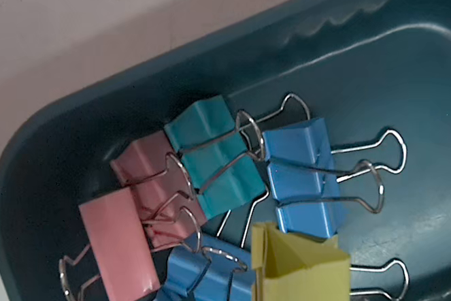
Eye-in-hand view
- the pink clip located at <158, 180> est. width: 0.028 metres
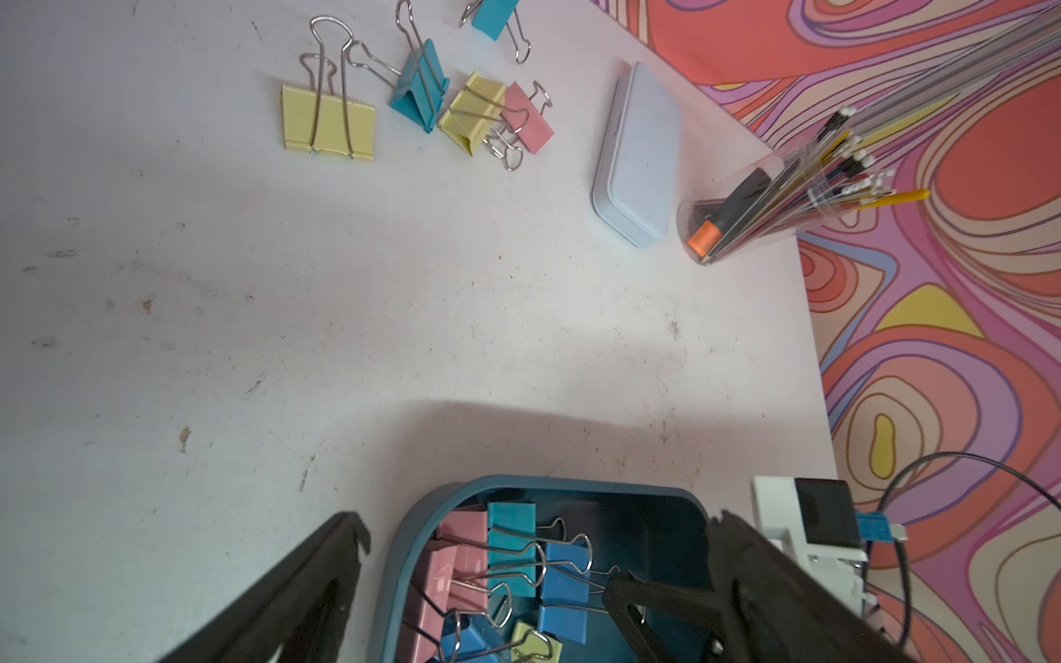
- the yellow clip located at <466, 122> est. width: 0.036 metres
